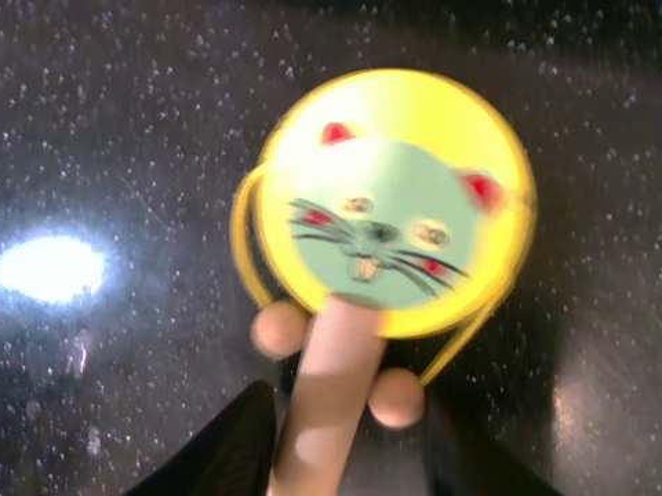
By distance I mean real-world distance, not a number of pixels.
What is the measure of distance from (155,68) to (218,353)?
64 mm

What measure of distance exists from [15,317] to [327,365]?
0.082 m

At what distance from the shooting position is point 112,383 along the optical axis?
11.1cm

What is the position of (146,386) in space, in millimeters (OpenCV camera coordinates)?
(-44, 33, 109)

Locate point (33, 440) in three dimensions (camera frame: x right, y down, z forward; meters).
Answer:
(-0.076, 0.049, 0.118)

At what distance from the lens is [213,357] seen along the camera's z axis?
10.5 cm

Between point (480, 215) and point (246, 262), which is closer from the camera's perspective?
point (480, 215)

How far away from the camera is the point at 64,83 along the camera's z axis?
103 millimetres

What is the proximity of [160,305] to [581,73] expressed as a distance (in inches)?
3.93

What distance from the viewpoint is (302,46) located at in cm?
9.1

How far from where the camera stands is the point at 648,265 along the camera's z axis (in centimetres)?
8.3

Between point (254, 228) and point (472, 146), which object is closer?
point (472, 146)

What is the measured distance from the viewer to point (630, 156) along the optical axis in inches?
3.21

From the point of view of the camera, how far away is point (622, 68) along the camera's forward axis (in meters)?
0.080

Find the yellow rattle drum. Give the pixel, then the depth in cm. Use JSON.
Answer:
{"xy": [390, 207], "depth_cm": 8.1}

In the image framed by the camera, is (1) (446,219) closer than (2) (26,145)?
Yes

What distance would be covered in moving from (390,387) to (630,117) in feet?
0.224

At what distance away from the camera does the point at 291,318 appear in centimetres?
9.3
